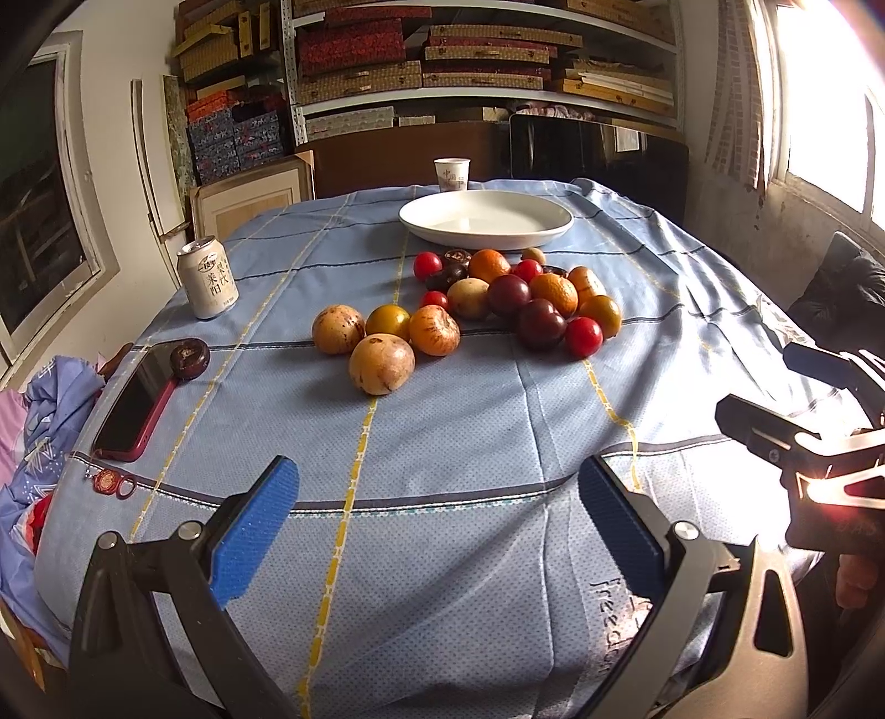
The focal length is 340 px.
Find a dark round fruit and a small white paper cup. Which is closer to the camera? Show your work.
Dark round fruit: pixel (441, 280), depth: about 31.8 cm
Small white paper cup: pixel (453, 171), depth: about 59.5 cm
Comparison: 31.8 < 59.5
Closer to the camera: dark round fruit
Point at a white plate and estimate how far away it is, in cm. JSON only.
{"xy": [471, 218], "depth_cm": 52.5}
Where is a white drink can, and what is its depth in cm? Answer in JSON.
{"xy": [204, 270], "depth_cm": 30.9}
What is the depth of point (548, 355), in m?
0.259
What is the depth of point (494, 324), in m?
0.298
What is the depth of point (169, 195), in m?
1.069
